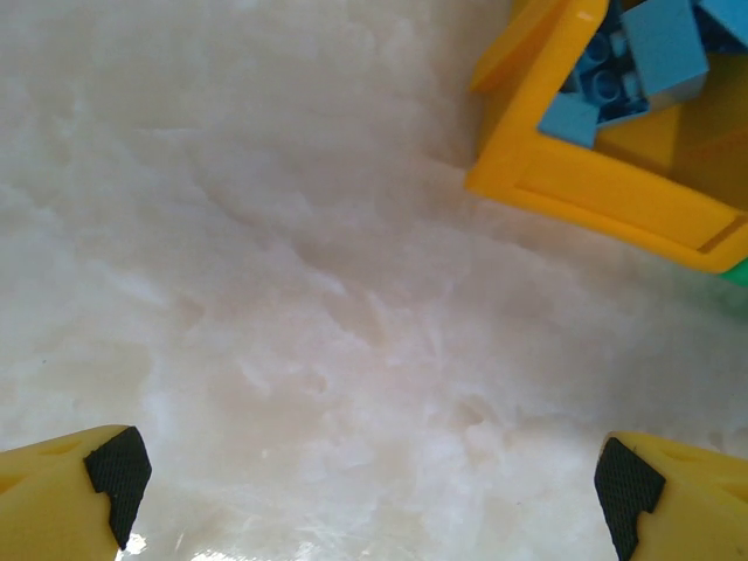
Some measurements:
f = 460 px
TCP delta to the blue brick at pixel column 660, row 28 (centimetres): 10.5 right / 8.3 up / 11.9 forward
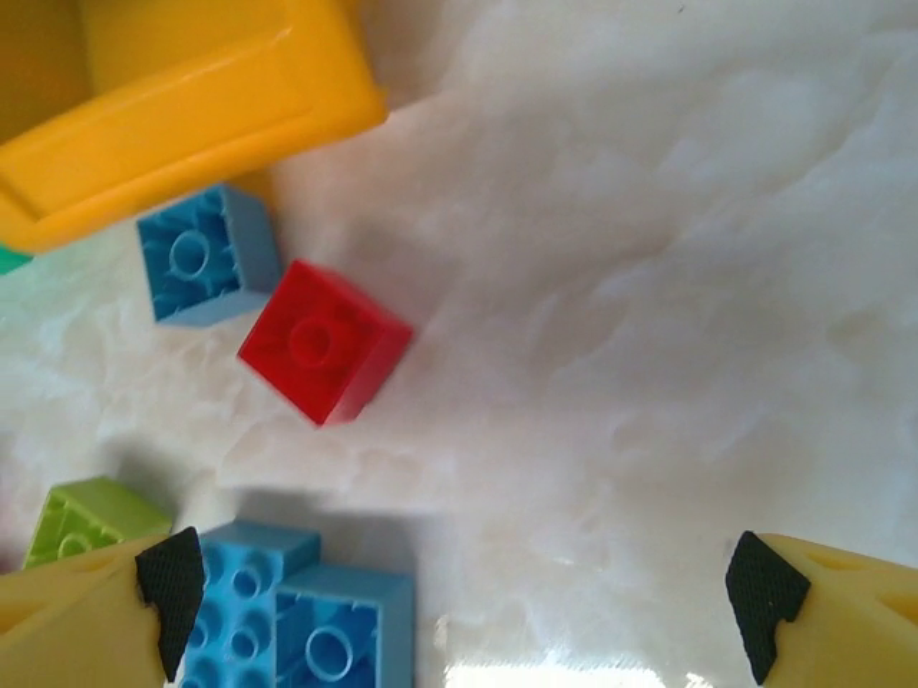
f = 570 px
TCP delta to the blue brick at pixel column 208, row 247 (centimetres): 7.0 left / 3.0 up / 8.4 forward
